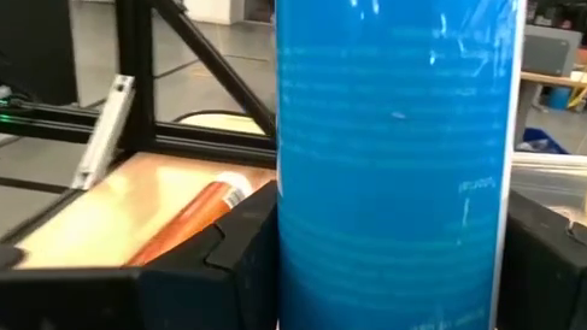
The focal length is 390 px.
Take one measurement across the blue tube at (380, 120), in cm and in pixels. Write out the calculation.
Physical size ≈ 4.2 cm
Edge pixels: (279, 120), (512, 120)
Apparent size = 512 - 279 = 233 px
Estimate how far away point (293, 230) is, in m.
0.074
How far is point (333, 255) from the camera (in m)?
0.068
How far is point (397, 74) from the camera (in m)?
0.062
